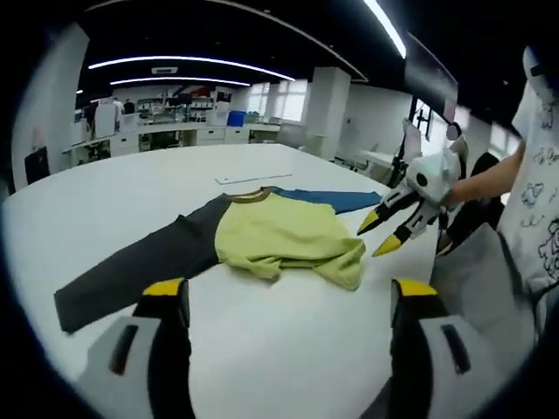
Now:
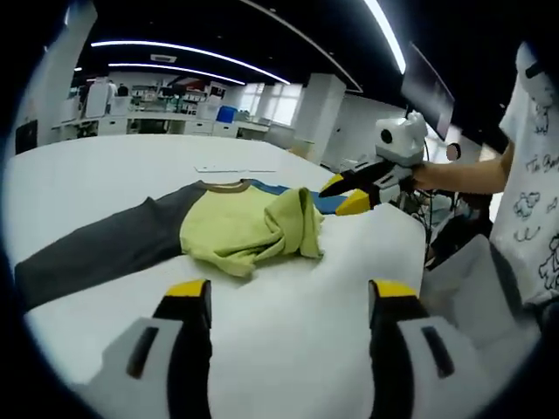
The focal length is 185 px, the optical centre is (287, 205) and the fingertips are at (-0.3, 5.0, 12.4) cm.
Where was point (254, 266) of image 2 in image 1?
[281, 268]
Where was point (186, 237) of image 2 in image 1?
[221, 248]
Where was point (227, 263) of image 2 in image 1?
[258, 267]
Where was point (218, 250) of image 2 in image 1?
[250, 257]
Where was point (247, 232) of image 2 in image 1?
[273, 237]
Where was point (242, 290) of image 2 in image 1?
[271, 290]
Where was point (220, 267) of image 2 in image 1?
[253, 272]
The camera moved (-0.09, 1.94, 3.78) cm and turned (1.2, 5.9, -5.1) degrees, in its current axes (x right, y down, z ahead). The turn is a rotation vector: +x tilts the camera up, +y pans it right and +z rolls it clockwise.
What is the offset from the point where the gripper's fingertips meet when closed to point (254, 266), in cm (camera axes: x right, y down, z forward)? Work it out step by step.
Match in image 1: (281, 268)
Lens distortion: small
Without the rotation = (281, 268) rotated by (-1.2, -5.9, 5.1) degrees = (256, 271)
Shift in y = 271 − 266 = 5 px, too small to triangulate
Depth by eye ≈ 22.1 cm
Right of the camera ≈ -4.2 cm
Down from the camera ≈ 7.6 cm
From the fingertips = (right, down, depth) − fingertips = (-4.2, 7.6, 22.1) − (-0.3, 5.0, 12.4) = (-3.9, 2.6, 9.7) cm
Between the fingers? no
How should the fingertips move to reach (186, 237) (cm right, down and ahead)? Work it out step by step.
Match in image 1: (221, 248)
Lens distortion: too large to triangulate
Depth by eye ≈ 22.3 cm
Right of the camera ≈ -13.9 cm
Down from the camera ≈ 4.4 cm
From the fingertips = (right, down, depth) − fingertips = (-13.9, 4.4, 22.3) − (-0.3, 5.0, 12.4) = (-13.6, -0.6, 9.9) cm
Between the fingers? no
